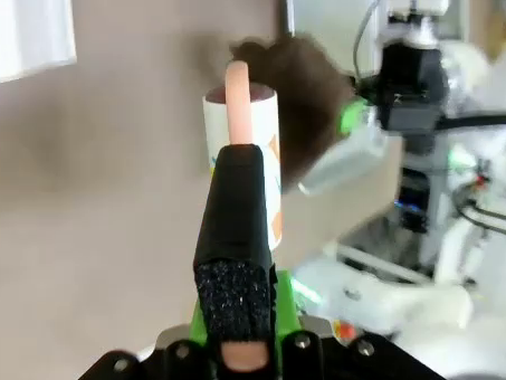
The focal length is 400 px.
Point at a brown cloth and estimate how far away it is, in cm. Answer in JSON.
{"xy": [314, 92], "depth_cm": 34.1}
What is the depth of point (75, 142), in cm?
36.2
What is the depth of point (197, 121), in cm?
46.0
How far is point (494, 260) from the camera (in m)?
3.11
